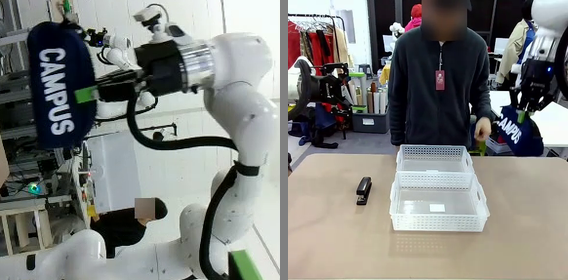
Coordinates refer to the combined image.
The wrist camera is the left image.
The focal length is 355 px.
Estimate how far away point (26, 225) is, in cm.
308.9
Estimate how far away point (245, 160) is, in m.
0.595
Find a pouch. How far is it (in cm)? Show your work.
Pixel: (56, 89)
Opposite edges: (30, 86), (94, 82)
Size in the image = sqrt((94 - 30)^2 + (86 - 82)^2) = 64 px
True size ≈ 10.4 cm
Distance = focal length * true size / size in the image = 355 * 10.4 / 64 = 57.7 cm
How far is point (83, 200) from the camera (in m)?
2.601
